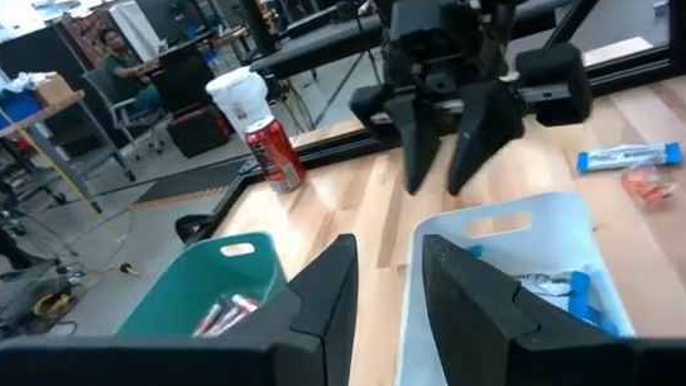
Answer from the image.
The white bin at 550,247 should sit in the middle of the final image. Trimming is not allowed, only adding canvas: which side, right or left? right
Suppose the photo fades out column by column, beginning on the right. Is the white bin at 550,247 gone before the middle of the picture? yes
